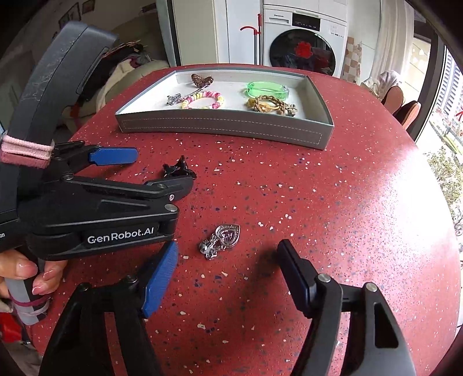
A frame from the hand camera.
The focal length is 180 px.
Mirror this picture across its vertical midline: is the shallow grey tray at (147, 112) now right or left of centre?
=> right
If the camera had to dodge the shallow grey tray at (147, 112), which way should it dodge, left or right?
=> right
